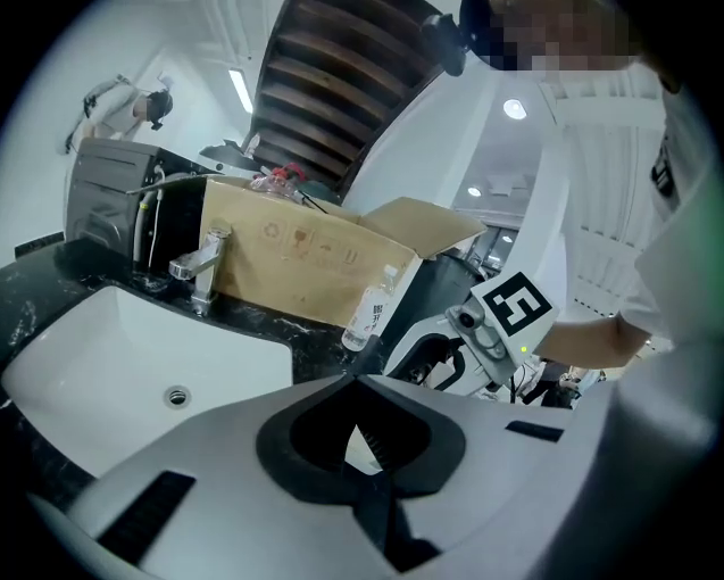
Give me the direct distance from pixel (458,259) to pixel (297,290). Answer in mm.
868

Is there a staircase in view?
Yes, the underside of a dark staircase is visible at the top.

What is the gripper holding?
Nothing that can be seen

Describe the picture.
A fisheye view past a gripper shows a white sink with a metal faucet in a dark countertop, an open cardboard box, a clear bottle, a second gripper device with a black-and-white marker, and people nearby.

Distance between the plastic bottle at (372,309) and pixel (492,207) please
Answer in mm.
6748

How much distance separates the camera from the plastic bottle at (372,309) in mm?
387

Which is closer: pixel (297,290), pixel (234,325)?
pixel (234,325)

